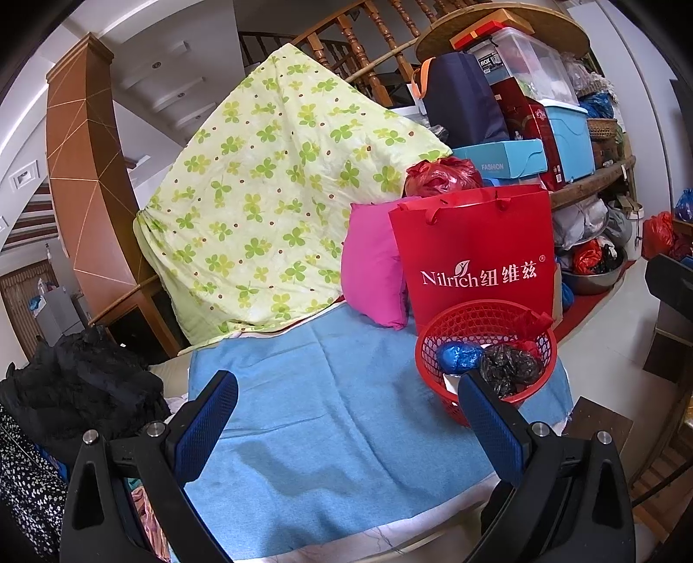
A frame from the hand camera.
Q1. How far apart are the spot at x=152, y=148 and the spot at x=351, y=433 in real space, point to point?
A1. Around 4327 mm.

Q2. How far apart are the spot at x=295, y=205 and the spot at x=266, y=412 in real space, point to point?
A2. Around 912 mm.

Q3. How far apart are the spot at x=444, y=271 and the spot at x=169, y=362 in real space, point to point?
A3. Around 1128 mm.

